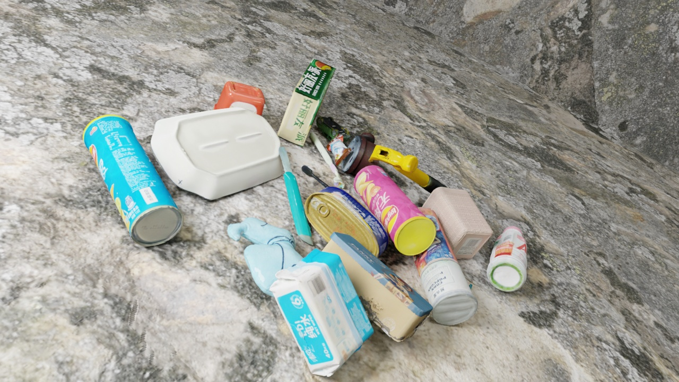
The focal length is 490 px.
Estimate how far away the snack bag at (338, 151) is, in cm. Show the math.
Edges: (341, 134), (336, 164)
Physical size across the line of sight ≈ 6.4 cm
Size in pixels = √((341 - 336)² + (164 - 134)²) = 30 px
Distance from the camera = focal length × physical size / size in pixels = 490 × 6.4 / 30 = 104.5 cm
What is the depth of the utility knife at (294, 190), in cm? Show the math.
Edges: (279, 147), (307, 243)
Physical size across the line of sight ≈ 17.1 cm
Size in pixels = √((307 - 279)² + (243 - 147)²) = 100 px
Distance from the camera = focal length × physical size / size in pixels = 490 × 17.1 / 100 = 83.8 cm
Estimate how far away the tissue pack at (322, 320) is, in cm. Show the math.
Edges: (298, 261), (347, 359)
Physical size across the line of sight ≈ 13.5 cm
Size in pixels = √((347 - 298)² + (359 - 261)²) = 110 px
Distance from the camera = focal length × physical size / size in pixels = 490 × 13.5 / 110 = 60.1 cm
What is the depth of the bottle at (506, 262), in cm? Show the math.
Edges: (507, 226), (507, 292)
Physical size across the line of sight ≈ 12.7 cm
Size in pixels = 292 - 226 = 66 px
Distance from the camera = focal length × physical size / size in pixels = 490 × 12.7 / 66 = 94.3 cm
